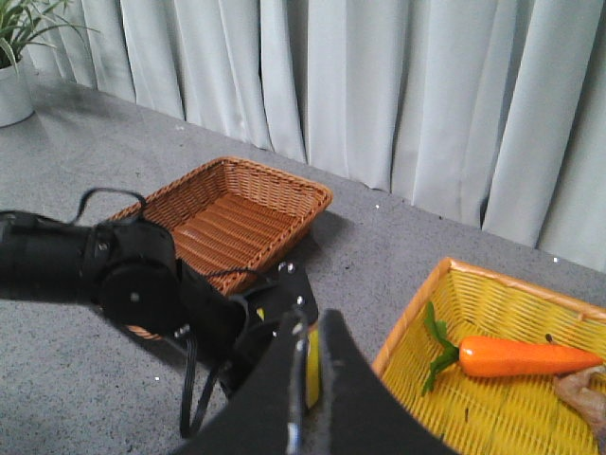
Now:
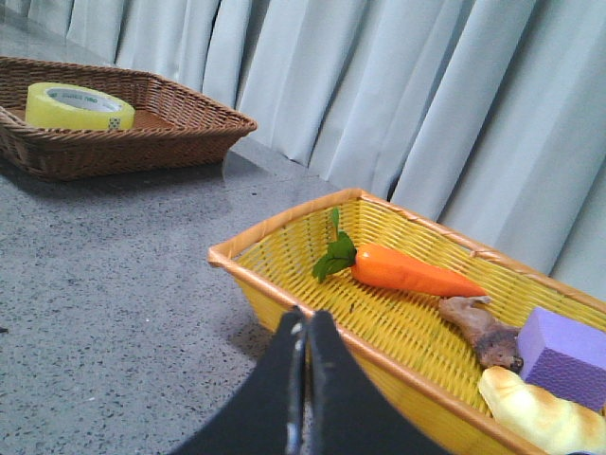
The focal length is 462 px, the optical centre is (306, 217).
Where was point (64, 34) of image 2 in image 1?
[134, 101]
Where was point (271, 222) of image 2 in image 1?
hidden
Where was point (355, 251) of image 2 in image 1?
[458, 350]
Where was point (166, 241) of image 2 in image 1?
hidden
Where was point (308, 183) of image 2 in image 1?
[395, 220]
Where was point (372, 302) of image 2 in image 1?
[485, 398]
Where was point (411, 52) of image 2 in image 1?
[470, 80]
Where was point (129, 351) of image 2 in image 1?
out of view
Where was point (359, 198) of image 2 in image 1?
[450, 269]
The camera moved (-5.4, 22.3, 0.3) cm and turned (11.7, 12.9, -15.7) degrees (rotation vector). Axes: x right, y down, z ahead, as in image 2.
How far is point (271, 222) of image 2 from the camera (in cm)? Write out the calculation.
Match in image 1: hidden, so can't triangulate
Estimated depth ≈ 39.1 cm
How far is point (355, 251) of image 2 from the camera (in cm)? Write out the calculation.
Match in image 1: (458, 350)
Lens distortion: small
Without the rotation = (458, 350) rotated by (-11.7, -12.9, 15.7) degrees = (302, 477)
Disparity in y = 477 - 251 = 226 px
Pixels from centre = 477 - 217 = 260 px
Depth = (focal length · move down - pixels from centre · move ahead) / disparity = (462 · 22.3 - 260 · 0.3) / 226 = (10302.6 - 78) / 226 = 10224.6 / 226 = 45.2 cm
